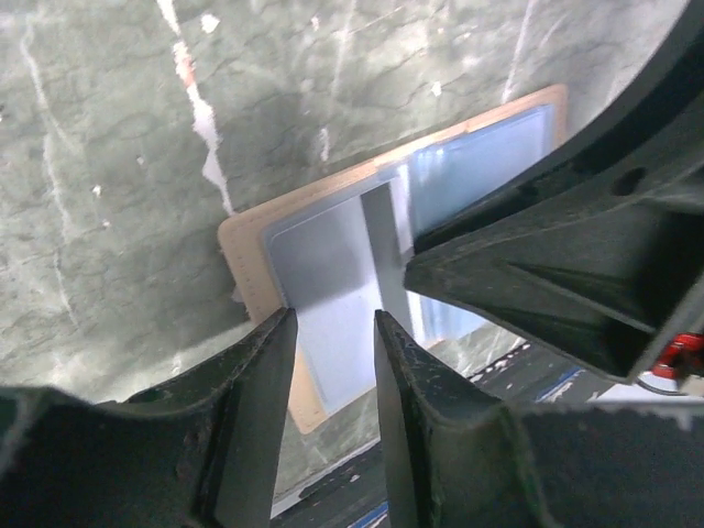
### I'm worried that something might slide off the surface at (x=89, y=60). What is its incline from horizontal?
0°.

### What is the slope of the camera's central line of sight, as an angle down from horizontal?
49°.

